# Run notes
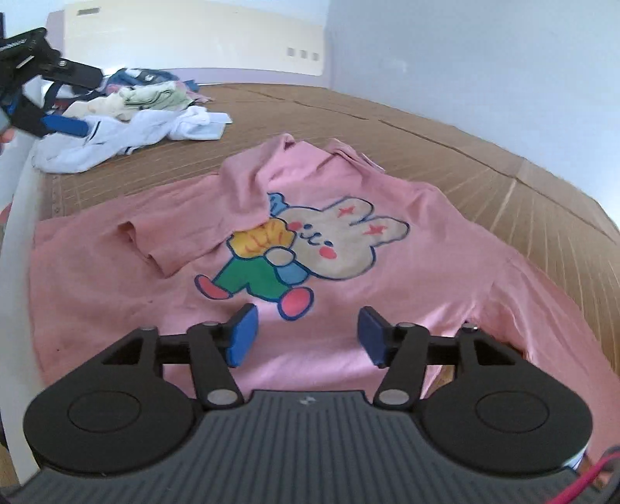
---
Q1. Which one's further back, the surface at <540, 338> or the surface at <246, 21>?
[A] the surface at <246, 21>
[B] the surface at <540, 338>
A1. A

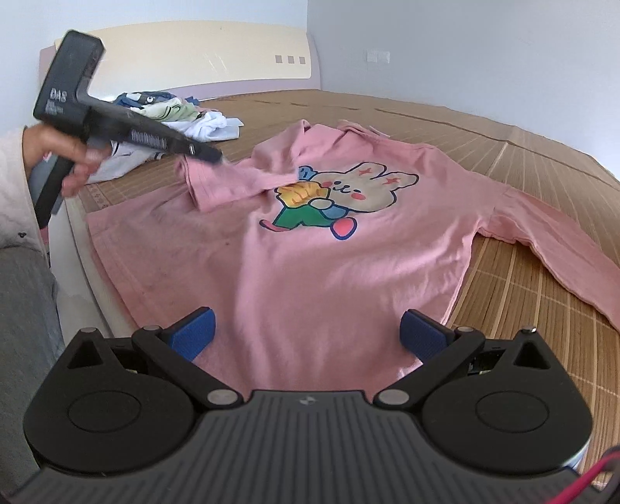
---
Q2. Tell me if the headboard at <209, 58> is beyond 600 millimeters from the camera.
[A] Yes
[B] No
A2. A

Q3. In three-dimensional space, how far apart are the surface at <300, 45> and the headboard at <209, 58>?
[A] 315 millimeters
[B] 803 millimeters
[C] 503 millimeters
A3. B

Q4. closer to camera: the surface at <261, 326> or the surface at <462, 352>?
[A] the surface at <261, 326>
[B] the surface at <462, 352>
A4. B

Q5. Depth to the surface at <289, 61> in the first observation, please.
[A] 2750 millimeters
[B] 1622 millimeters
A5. B

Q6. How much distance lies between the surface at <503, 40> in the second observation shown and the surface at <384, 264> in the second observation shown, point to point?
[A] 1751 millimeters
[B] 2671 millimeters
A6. A

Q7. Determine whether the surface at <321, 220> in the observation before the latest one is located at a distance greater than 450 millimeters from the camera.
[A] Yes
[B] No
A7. B

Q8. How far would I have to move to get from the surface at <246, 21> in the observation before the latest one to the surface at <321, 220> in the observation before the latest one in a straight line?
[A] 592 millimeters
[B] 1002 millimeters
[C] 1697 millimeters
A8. C

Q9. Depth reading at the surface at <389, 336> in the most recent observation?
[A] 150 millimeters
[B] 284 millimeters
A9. A

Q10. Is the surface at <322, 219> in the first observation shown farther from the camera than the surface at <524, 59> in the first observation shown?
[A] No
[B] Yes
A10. A

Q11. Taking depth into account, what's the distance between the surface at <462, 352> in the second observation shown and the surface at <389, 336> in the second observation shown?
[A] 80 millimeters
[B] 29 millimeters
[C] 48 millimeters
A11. A

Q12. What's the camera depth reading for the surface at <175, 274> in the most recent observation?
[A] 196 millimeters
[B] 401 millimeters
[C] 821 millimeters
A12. A

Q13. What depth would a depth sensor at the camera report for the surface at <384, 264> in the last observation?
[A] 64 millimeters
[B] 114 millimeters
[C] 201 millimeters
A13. C

